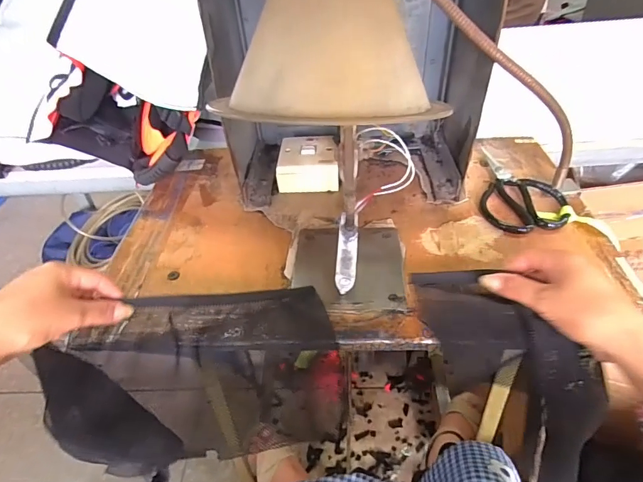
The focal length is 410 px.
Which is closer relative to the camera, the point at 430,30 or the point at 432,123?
the point at 430,30

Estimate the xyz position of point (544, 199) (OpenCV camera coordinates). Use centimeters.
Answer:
(29.6, -5.5, 54.3)

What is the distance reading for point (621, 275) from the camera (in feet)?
1.44

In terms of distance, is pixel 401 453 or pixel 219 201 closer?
pixel 219 201

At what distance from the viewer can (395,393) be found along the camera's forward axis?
114.7 centimetres

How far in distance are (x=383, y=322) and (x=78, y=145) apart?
55.8 centimetres

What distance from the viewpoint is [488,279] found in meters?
0.40

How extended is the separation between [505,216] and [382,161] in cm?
20.2

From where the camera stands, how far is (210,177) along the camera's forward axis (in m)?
0.64

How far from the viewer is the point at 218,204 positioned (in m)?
0.59

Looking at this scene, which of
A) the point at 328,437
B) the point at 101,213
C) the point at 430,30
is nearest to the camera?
the point at 430,30

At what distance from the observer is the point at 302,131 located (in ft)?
2.24

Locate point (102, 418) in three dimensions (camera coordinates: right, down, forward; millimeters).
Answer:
(-240, 194, 448)

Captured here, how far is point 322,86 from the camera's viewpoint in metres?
0.32

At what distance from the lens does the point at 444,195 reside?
56.3 centimetres

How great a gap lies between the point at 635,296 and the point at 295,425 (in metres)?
0.90

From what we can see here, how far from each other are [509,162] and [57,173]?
2.656 feet

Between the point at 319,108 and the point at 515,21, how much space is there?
1695 mm

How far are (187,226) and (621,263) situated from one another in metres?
0.53

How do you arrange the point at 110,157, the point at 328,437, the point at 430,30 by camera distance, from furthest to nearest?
the point at 328,437
the point at 110,157
the point at 430,30

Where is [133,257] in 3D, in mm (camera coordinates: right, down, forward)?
(-238, 21, 518)

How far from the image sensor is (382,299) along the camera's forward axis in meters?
0.44

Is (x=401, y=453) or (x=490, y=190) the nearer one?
(x=490, y=190)
